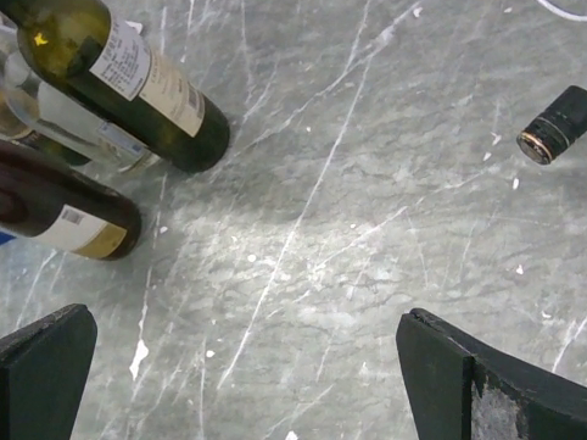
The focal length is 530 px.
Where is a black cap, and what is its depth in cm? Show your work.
Pixel: (572, 113)
Endpoints: (545, 110), (575, 141)
Size in pixels = √((575 − 545)² + (141 − 110)²) = 43 px
Real size ≈ 2.7 cm
Distance from the camera = focal length × real size ÷ size in pixels = 530 × 2.7 ÷ 43 = 33.3 cm
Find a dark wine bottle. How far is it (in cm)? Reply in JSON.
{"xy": [21, 189], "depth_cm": 43.5}
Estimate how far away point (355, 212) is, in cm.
45.0
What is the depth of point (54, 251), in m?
0.609
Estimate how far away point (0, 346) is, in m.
0.109
